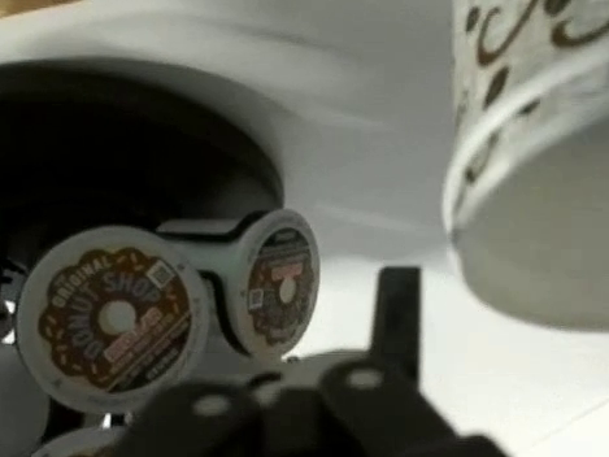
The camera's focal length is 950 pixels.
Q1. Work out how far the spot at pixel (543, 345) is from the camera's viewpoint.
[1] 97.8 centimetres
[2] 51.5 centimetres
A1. [2] 51.5 centimetres

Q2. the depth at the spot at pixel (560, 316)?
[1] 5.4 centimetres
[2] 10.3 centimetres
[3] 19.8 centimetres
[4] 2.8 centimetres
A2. [3] 19.8 centimetres

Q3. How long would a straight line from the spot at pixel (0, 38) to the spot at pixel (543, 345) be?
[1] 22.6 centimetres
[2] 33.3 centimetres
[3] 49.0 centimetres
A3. [2] 33.3 centimetres

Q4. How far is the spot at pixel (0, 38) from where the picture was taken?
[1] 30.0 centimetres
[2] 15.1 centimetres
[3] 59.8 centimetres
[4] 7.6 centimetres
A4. [1] 30.0 centimetres

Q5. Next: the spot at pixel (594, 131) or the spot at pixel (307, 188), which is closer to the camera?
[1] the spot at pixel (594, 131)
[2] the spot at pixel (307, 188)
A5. [1] the spot at pixel (594, 131)

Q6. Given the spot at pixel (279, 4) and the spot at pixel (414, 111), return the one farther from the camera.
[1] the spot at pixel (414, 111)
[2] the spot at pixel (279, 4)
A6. [1] the spot at pixel (414, 111)

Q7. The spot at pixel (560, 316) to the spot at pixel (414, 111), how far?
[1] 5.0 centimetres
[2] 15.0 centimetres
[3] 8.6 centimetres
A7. [2] 15.0 centimetres

